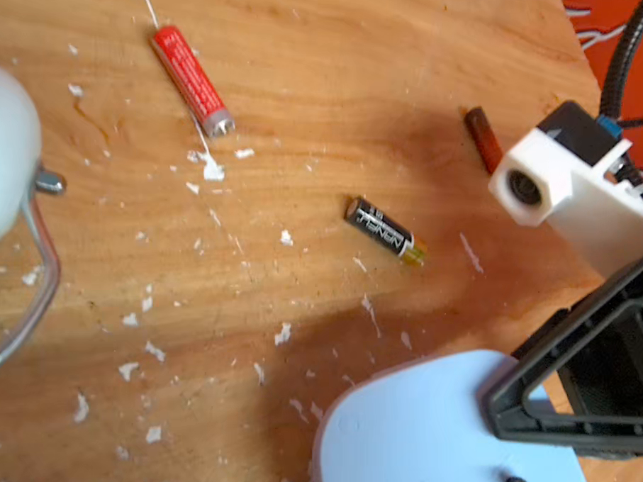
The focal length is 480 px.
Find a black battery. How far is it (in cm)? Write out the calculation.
Position in the image: (385, 230)
Endpoints: (346, 203), (422, 257)
Size in the image = √((422 − 346)² + (257 − 203)²) = 93 px
Physical size ≈ 5.0 cm
Depth = focal length × physical size ÷ size in the image = 480 × 5.0 ÷ 93 = 25.8 cm
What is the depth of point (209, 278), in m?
0.195
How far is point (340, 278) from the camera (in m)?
0.238
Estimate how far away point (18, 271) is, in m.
0.155
